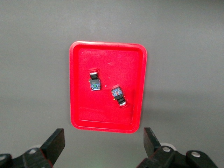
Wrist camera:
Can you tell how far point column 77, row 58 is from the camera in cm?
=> I'd estimate 49.1 centimetres.
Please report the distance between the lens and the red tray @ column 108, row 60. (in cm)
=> Its depth is about 49.1 centimetres.
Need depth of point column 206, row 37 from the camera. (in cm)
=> Looks like 45.5 centimetres.
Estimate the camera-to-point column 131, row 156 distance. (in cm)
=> Somewhere near 57.5 centimetres.
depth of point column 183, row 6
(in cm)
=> Somewhere near 43.8 centimetres.
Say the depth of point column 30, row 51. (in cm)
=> I'd estimate 50.2 centimetres.
